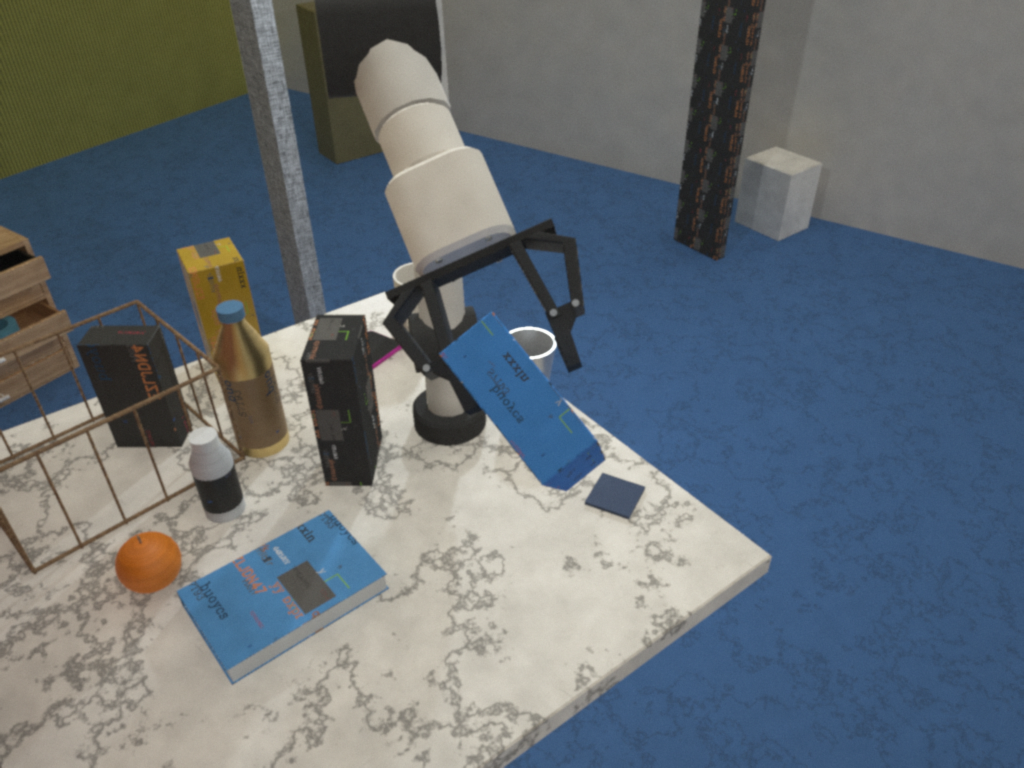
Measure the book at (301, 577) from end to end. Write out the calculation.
True size: about 17.6 cm
Endpoints: (203, 638), (358, 543)
Apparent size = sqrt((358 - 203)^2 + (638 - 543)^2) = 182 px
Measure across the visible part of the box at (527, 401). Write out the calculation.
True size: about 3.5 cm
Endpoints: (497, 426), (550, 384)
Apparent size = sqrt((550 - 497)^2 + (426 - 384)^2) = 68 px
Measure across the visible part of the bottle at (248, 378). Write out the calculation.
True size: about 5.8 cm
Endpoints: (225, 386), (273, 370)
Apparent size = sqrt((273 - 225)^2 + (386 - 370)^2) = 51 px
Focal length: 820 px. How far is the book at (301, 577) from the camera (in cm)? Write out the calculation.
Depth = focal length * true size / apparent size = 820 * 17.6 / 182 = 79.3 cm
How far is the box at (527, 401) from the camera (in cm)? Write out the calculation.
Depth = focal length * true size / apparent size = 820 * 3.5 / 68 = 42.2 cm
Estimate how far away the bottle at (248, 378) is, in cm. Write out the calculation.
Depth = focal length * true size / apparent size = 820 * 5.8 / 51 = 93.3 cm
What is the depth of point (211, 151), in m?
3.927
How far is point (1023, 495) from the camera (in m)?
2.039
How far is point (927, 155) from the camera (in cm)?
293.4
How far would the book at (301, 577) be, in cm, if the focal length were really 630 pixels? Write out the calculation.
Depth = focal length * true size / apparent size = 630 * 17.6 / 182 = 60.9 cm
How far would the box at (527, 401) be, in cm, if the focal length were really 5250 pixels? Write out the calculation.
Depth = focal length * true size / apparent size = 5250 * 3.5 / 68 = 270.2 cm
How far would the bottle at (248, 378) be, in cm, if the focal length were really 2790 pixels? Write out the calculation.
Depth = focal length * true size / apparent size = 2790 * 5.8 / 51 = 317.3 cm
